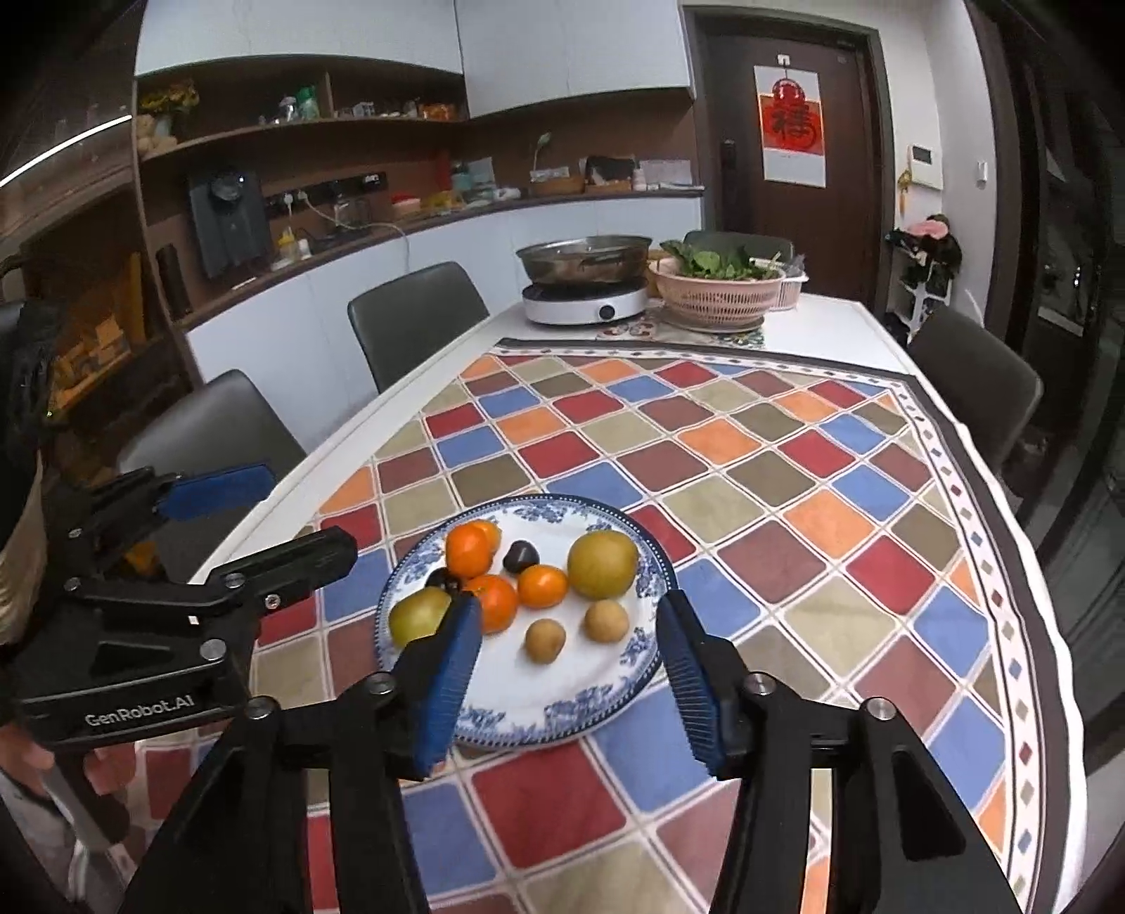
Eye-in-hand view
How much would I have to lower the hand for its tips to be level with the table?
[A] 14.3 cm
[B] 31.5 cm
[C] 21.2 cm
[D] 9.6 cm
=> [A] 14.3 cm
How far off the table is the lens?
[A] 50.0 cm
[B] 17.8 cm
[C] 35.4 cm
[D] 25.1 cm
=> [D] 25.1 cm
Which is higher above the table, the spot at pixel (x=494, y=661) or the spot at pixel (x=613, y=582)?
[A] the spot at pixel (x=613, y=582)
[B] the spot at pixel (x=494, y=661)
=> [A] the spot at pixel (x=613, y=582)
